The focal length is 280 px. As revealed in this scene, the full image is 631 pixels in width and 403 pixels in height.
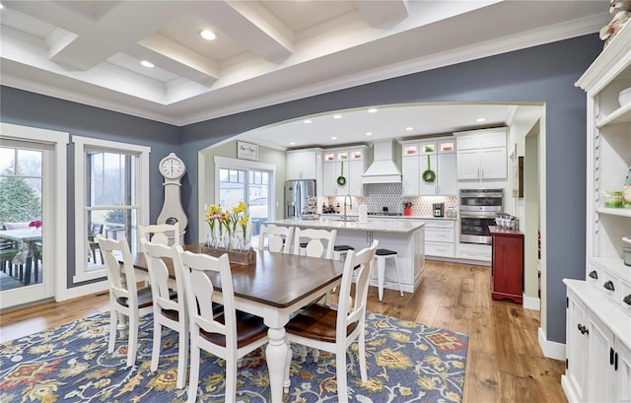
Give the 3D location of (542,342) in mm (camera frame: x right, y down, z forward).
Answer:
(1901, 1179, 2373)

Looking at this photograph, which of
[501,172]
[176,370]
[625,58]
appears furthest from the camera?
[501,172]

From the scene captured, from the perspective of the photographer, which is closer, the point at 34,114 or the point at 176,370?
the point at 176,370

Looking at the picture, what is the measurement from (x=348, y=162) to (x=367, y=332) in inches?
197

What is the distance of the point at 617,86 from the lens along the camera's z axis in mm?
1710

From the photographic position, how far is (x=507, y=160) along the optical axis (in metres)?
5.27

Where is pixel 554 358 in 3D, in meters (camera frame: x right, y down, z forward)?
(1.91, 1.25, 2.26)

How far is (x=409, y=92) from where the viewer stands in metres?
2.82

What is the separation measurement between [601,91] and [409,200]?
512cm

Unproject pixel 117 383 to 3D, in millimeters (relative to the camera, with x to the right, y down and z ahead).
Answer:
(-1375, 1269, 1974)

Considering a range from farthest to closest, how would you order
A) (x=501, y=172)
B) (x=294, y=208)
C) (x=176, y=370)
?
1. (x=294, y=208)
2. (x=501, y=172)
3. (x=176, y=370)

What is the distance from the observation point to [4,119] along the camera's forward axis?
307cm

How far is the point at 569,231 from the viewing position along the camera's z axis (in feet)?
7.20

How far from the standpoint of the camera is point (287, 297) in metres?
1.62

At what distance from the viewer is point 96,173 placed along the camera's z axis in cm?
395

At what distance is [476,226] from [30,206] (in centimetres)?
689

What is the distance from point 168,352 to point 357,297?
1694 mm

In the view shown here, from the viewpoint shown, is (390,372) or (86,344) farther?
(86,344)

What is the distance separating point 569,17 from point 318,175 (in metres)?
5.68

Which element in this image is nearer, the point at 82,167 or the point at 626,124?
the point at 626,124

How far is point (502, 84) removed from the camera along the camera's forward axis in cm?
240

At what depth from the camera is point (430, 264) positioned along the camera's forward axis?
566 centimetres

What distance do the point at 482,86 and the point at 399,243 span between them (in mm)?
2158
